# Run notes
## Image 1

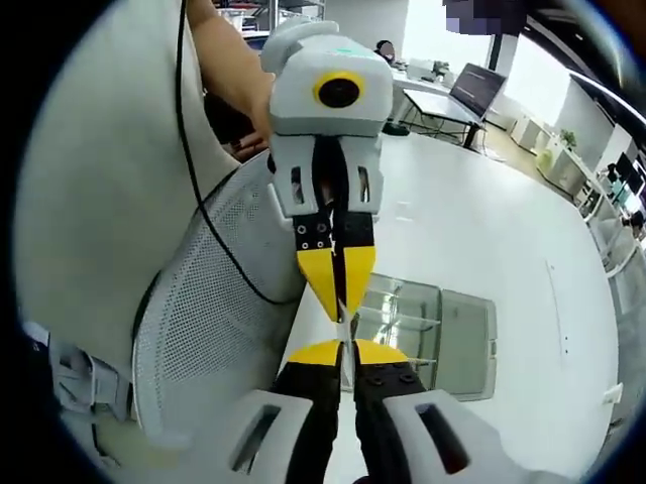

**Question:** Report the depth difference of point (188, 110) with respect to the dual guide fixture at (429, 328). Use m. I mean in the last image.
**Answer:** -0.138 meters.

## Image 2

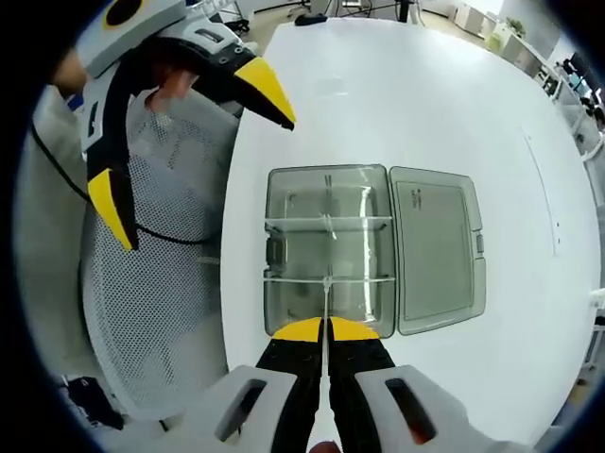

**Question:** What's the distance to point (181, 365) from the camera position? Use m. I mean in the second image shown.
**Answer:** 0.160 meters.

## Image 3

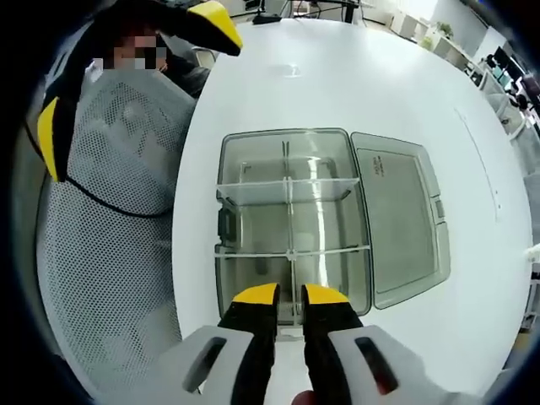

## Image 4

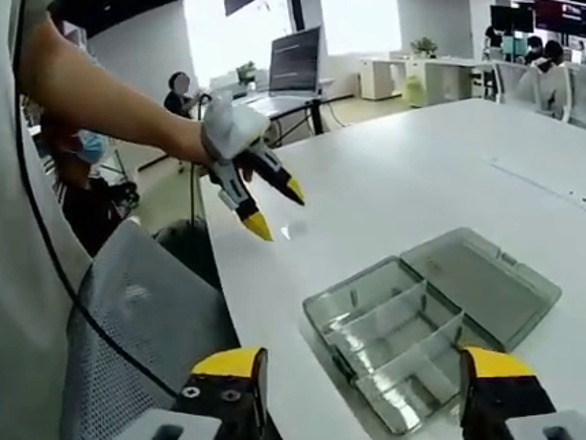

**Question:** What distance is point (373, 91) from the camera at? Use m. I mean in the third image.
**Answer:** 0.229 meters.

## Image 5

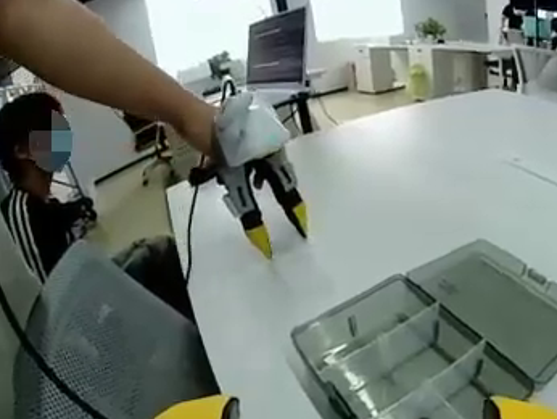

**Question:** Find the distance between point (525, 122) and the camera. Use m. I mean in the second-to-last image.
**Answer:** 0.700 meters.

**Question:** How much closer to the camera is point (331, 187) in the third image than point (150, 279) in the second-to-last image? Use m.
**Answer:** 0.155 meters.

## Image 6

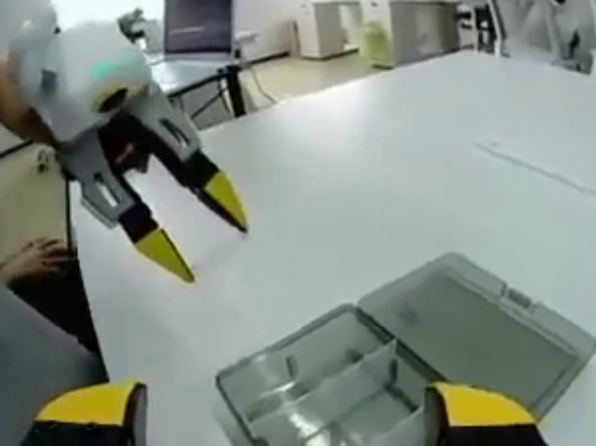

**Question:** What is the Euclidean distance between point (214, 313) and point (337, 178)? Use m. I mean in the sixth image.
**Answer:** 0.278 meters.

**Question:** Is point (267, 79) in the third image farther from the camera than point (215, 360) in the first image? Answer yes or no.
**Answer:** Yes.

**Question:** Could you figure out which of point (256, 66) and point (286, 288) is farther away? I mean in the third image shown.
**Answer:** Point (256, 66).

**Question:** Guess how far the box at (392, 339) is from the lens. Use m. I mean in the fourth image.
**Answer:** 0.262 meters.

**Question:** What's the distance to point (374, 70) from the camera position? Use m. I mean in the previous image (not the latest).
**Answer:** 4.473 meters.

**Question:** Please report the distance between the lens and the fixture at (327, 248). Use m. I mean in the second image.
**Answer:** 0.216 meters.

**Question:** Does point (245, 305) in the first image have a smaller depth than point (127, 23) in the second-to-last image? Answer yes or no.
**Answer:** Yes.

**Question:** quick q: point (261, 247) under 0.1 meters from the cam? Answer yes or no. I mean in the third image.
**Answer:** No.

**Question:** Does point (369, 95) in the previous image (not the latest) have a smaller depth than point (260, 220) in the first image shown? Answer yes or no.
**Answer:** No.

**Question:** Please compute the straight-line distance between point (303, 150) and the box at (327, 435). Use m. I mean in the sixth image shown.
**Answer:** 0.494 meters.

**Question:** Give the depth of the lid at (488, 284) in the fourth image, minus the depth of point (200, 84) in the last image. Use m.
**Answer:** -0.565 meters.

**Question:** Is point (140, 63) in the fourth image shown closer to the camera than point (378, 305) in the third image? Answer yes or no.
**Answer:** No.

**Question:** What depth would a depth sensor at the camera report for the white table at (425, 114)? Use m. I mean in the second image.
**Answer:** 0.240 meters.

